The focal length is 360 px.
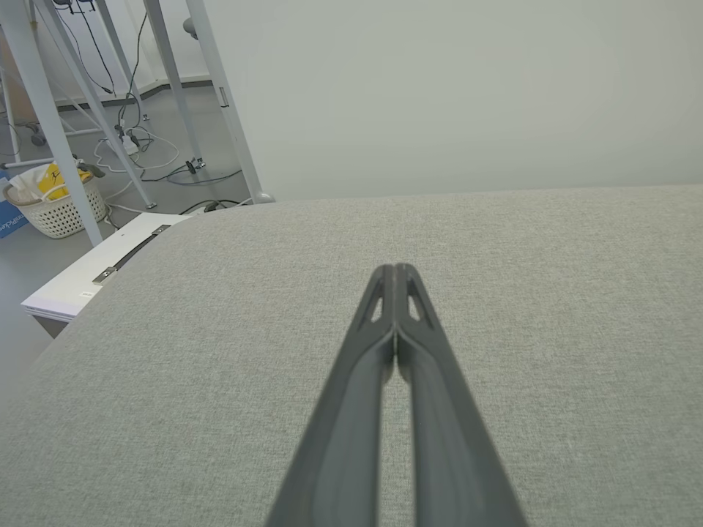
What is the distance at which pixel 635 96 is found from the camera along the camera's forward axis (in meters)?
0.520

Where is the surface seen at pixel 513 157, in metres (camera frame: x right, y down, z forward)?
(0.297, -0.194, 0.623)

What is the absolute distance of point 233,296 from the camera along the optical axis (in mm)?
346

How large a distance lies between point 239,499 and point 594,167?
28.11 inches

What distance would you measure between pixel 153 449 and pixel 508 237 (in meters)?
0.341

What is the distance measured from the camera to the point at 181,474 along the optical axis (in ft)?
0.755

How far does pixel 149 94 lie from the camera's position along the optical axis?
8.880ft

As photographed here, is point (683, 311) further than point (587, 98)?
No

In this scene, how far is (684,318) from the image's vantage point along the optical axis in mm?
244

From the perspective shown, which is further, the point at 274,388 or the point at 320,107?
the point at 320,107

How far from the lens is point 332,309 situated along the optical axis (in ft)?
1.014

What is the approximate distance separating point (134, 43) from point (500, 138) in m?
2.865

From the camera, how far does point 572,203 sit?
39.2cm

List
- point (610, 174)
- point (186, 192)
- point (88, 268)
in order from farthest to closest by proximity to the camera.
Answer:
point (186, 192), point (88, 268), point (610, 174)

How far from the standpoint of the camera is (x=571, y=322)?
25.9 centimetres

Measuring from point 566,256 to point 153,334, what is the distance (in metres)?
0.378

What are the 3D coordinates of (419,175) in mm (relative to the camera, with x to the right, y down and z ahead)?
(133, -173, 681)

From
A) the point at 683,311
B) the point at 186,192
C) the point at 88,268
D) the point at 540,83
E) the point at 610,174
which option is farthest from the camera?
the point at 186,192

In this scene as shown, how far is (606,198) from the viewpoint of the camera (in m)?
0.396

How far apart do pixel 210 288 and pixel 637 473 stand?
0.358 m

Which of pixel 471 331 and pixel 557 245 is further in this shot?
pixel 557 245

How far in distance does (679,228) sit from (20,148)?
2.879m

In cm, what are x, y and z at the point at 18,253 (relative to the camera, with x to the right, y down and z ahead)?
(-117.7, -3.5, 131.3)
